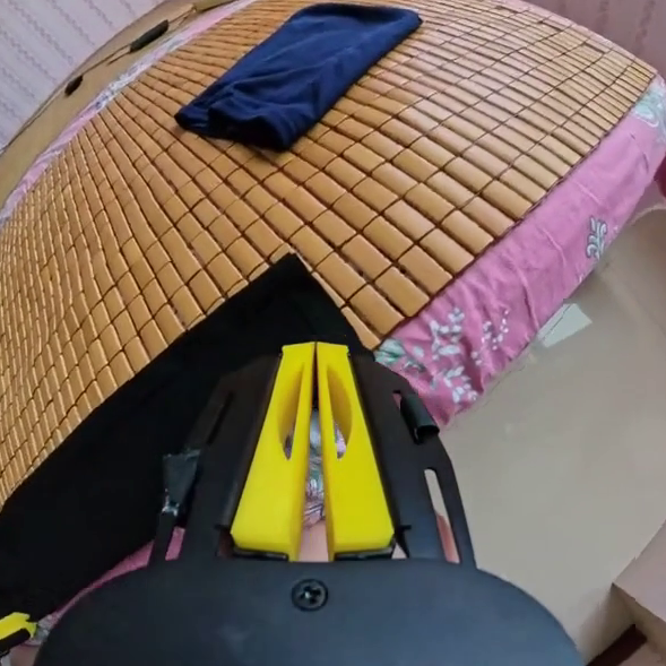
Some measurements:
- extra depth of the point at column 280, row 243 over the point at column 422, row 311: 5 cm
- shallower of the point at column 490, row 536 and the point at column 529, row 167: the point at column 529, row 167
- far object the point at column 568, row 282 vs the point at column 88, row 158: the point at column 88, row 158
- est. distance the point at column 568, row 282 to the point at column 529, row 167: 12 cm
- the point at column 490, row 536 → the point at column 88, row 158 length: 128 cm
